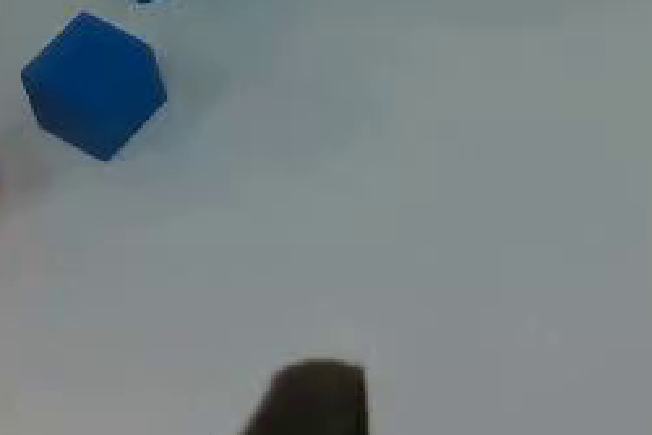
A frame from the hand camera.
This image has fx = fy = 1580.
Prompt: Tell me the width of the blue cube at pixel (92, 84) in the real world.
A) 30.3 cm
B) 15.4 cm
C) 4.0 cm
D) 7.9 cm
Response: C)

